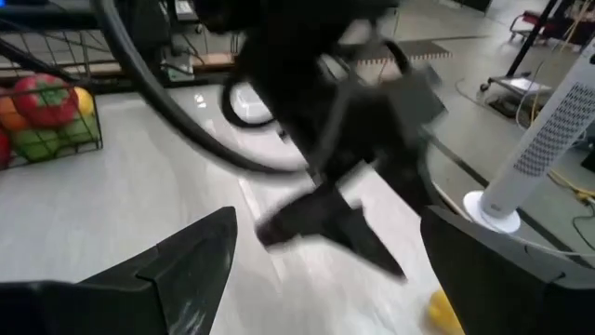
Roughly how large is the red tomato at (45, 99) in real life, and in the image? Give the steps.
Physical size ≈ 7.2 cm
Endpoints: (45, 74), (45, 127)
Apparent size = 127 − 74 = 53 px
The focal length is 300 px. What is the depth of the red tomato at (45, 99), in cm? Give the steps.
Distance from the camera = focal length × physical size ÷ apparent size = 300 × 7.2 ÷ 53 = 40.8 cm
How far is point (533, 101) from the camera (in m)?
2.634
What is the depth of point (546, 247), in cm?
154.2
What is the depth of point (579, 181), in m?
2.014
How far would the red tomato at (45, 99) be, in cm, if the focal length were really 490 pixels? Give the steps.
Distance from the camera = focal length × physical size ÷ apparent size = 490 × 7.2 ÷ 53 = 66.6 cm
